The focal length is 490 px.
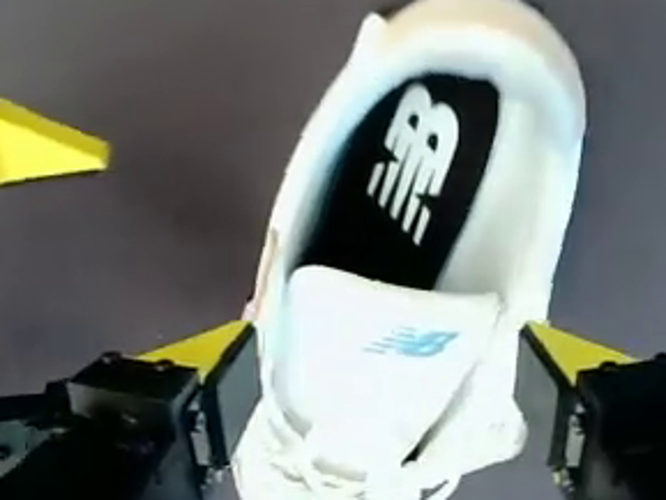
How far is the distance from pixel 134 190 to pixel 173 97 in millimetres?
55

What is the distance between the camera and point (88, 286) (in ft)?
0.885

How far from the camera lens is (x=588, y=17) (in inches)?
7.28

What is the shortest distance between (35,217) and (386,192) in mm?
221

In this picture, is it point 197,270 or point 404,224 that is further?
point 197,270

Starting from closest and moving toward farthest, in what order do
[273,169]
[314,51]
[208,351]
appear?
[208,351] → [314,51] → [273,169]

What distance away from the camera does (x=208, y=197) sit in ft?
0.786

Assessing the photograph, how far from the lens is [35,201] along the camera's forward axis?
259 millimetres

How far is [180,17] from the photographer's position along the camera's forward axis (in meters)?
0.213

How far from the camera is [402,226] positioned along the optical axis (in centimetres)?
18.8

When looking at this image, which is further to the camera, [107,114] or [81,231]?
[81,231]

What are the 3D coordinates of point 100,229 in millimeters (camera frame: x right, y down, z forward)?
(-133, -6, 256)

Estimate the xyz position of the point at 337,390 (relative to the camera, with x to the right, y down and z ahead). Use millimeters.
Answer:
(1, 47, 158)

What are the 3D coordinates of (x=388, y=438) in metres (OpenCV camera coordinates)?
(0.018, 0.070, 0.169)

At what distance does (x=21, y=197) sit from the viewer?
260mm

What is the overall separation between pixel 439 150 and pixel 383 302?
0.071 meters

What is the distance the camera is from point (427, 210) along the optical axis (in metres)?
0.184

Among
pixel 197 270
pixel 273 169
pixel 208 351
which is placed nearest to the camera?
pixel 208 351

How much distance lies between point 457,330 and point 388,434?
0.181 feet

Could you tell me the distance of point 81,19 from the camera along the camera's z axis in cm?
22.0

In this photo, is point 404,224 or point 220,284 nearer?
point 404,224

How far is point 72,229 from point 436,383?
221mm

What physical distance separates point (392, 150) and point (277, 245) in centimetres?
6.4
